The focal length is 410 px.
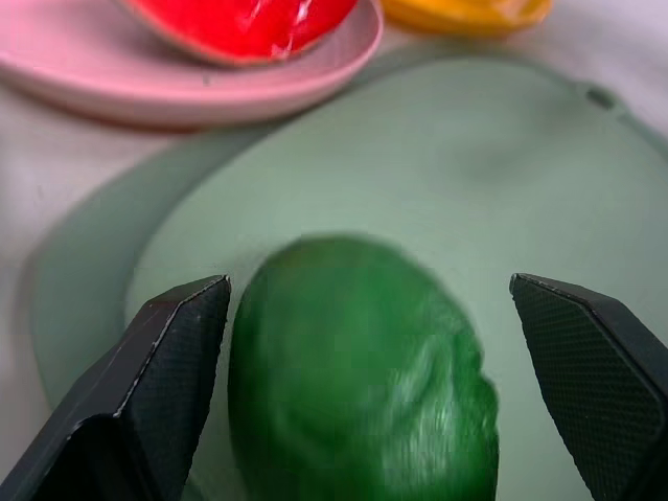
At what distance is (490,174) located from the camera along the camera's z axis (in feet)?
0.63

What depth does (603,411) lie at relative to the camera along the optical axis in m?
0.07

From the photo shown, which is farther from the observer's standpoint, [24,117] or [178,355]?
[24,117]

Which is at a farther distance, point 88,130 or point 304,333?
point 88,130

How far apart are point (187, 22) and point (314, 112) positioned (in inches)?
2.38

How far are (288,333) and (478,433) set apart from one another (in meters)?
0.04

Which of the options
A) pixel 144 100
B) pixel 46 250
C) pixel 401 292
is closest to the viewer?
pixel 401 292

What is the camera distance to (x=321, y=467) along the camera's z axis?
0.217 ft

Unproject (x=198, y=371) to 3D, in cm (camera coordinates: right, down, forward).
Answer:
(-2.6, 2.4, 8.0)

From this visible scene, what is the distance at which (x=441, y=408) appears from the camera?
0.240 feet

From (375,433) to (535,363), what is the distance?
4.4 centimetres

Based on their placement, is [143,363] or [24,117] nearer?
[143,363]

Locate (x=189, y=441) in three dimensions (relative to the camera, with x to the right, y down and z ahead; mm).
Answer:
(-26, 35, 74)

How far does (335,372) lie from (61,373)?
0.07 metres

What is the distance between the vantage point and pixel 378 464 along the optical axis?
0.07 m

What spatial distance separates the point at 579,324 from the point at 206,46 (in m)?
0.17

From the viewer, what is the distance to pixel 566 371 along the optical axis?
78 mm

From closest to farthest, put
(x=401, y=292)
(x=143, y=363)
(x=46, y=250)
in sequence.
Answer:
(x=143, y=363)
(x=401, y=292)
(x=46, y=250)

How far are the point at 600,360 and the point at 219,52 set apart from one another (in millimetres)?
173

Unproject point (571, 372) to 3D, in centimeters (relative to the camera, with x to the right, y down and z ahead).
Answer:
(4.5, 2.3, 7.7)

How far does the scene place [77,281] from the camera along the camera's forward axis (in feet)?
0.38

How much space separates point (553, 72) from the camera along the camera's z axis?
271 millimetres

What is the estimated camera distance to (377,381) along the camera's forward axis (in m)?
0.07
